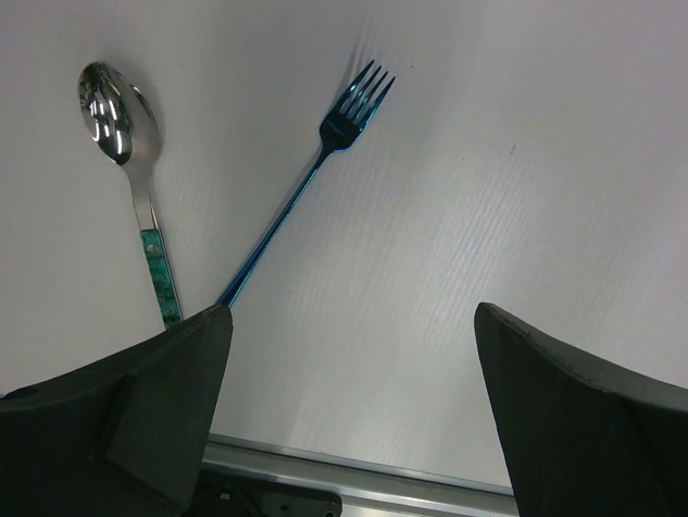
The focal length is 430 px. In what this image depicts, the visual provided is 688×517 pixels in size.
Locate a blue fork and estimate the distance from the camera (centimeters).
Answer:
(305, 188), 27.9 centimeters

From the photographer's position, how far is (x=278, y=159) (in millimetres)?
272

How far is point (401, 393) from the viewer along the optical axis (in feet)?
1.109

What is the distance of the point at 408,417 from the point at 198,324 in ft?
0.883

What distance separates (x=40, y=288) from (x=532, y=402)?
12.54 inches

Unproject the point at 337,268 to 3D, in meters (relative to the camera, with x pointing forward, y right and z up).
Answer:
(0.299, -0.005, -0.007)

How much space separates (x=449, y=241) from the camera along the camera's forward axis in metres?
0.296

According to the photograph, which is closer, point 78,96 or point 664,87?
point 78,96

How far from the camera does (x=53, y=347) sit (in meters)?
0.307

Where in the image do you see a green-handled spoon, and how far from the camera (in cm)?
[132, 173], 26.6 cm

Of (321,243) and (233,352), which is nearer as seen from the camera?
(321,243)

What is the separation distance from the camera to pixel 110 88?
232 mm

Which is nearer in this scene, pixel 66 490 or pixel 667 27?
pixel 66 490

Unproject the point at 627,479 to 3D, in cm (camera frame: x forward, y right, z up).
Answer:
(6.5, 4.5, -3.5)

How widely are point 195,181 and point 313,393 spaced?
18.1 centimetres

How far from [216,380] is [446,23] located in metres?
0.235

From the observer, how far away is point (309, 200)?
28.2cm

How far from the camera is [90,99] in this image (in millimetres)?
234

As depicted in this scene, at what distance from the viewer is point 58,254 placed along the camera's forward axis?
28.4cm
